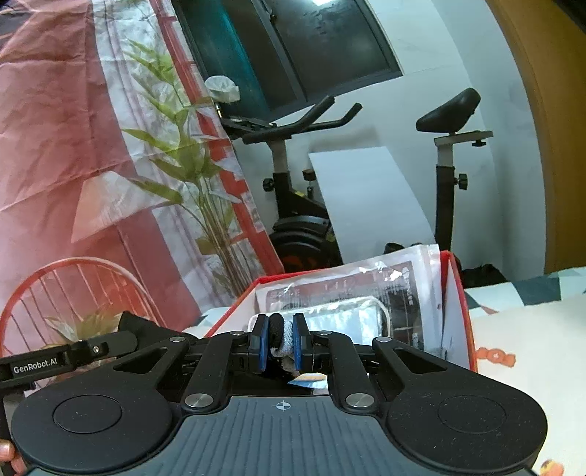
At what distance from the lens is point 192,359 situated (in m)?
0.082

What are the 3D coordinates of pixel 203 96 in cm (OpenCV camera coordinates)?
(-26.2, -55.7, 80.3)

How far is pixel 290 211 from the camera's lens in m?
1.051

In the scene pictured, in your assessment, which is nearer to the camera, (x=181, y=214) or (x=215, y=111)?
(x=181, y=214)

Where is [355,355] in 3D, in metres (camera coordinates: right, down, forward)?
(0.023, 0.030, 0.078)

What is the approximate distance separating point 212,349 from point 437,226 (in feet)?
3.046

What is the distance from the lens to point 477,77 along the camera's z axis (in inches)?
24.37

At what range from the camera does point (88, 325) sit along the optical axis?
0.462 meters

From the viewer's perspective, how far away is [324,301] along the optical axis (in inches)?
14.73

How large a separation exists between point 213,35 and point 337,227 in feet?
4.946

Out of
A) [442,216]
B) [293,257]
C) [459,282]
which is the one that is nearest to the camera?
[459,282]

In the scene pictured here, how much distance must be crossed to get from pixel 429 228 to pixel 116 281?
3.109 ft

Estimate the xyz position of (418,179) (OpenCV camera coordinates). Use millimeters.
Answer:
(574, -320, 999)

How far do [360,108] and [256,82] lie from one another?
29.09 inches

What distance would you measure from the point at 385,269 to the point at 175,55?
37.40 inches

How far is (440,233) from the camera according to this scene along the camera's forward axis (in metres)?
0.814

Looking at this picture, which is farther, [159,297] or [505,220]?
[505,220]

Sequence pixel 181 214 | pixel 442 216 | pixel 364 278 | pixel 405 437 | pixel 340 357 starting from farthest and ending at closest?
1. pixel 442 216
2. pixel 181 214
3. pixel 364 278
4. pixel 340 357
5. pixel 405 437

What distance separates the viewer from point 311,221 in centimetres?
100.8

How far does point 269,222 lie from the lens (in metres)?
1.133

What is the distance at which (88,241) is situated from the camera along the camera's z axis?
1.592 feet

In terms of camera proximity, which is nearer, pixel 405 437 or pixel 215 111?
pixel 405 437

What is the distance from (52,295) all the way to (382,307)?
58.3cm
